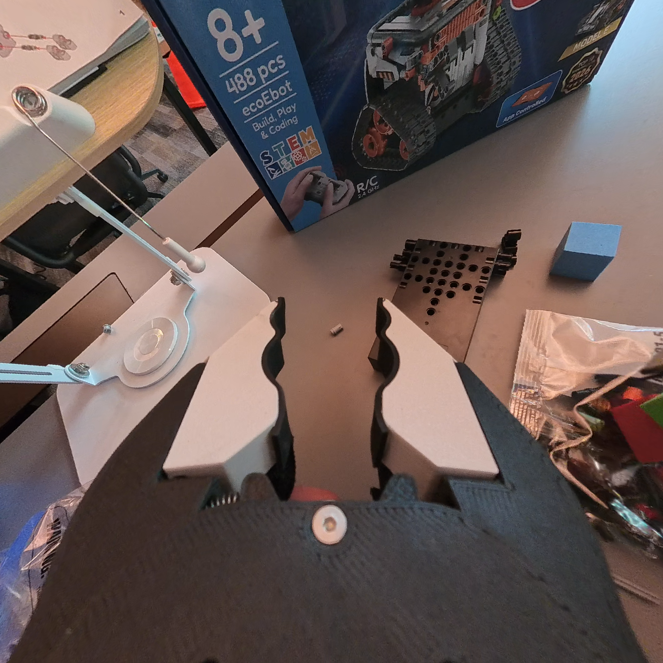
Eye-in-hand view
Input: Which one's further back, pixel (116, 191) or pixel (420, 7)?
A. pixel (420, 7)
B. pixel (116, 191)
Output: B
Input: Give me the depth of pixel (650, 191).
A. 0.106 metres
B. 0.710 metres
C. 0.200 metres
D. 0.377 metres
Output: C
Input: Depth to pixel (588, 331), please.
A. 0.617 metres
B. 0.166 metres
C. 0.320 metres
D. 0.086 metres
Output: B
